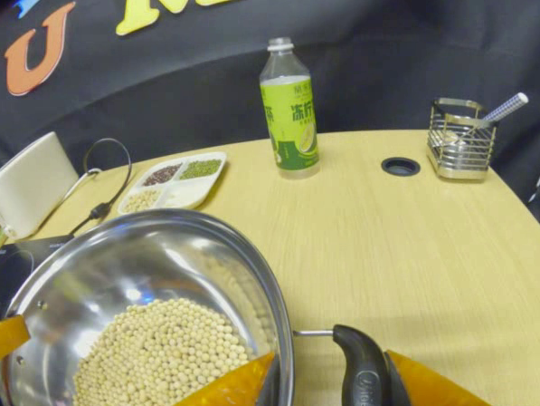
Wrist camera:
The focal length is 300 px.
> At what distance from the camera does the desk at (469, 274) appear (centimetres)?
About 20.3 cm
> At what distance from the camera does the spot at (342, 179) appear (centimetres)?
About 37.7 cm
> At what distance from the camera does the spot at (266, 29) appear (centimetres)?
About 52.0 cm
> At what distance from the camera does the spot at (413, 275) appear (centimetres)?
About 22.1 cm
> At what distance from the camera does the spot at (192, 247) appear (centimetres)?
About 22.3 cm
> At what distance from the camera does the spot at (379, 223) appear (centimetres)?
About 28.8 cm
